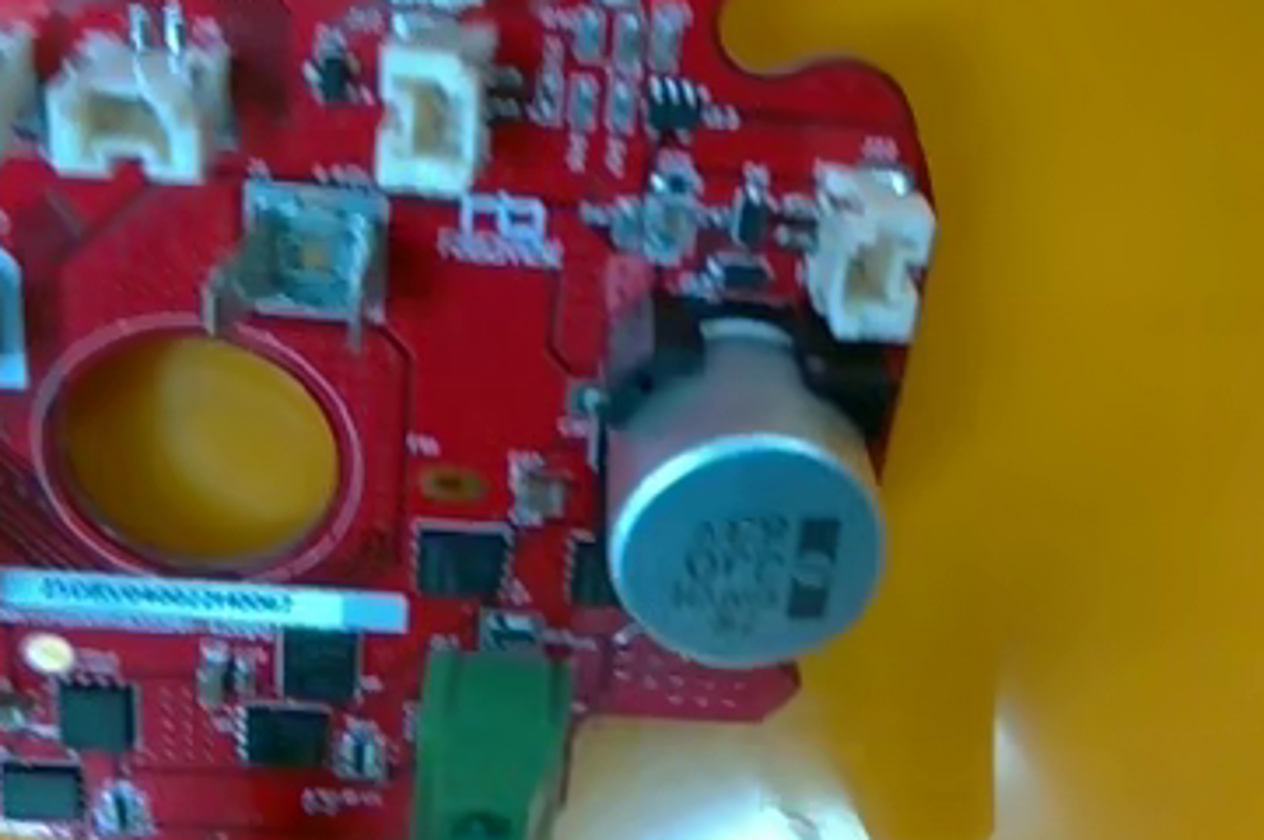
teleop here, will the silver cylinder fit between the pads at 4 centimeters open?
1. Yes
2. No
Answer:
1
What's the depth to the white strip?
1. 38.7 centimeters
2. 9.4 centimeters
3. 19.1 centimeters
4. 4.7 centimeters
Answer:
2
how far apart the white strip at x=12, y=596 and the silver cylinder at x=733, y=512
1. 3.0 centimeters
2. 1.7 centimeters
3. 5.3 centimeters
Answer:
3
